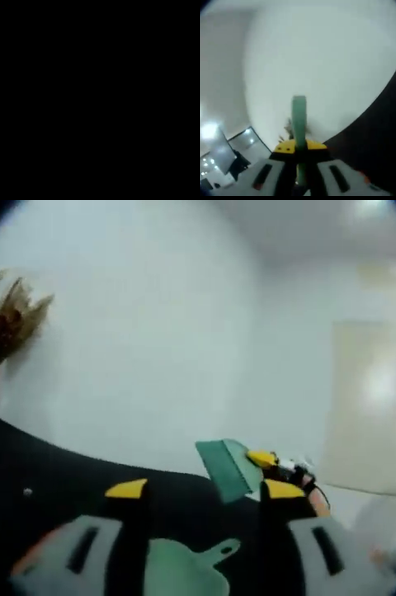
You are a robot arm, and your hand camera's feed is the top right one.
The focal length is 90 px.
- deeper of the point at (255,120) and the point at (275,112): the point at (255,120)
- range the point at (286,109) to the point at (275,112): 0.231 meters
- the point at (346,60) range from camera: 0.349 meters
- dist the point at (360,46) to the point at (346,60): 0.112 meters
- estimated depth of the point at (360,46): 0.272 meters
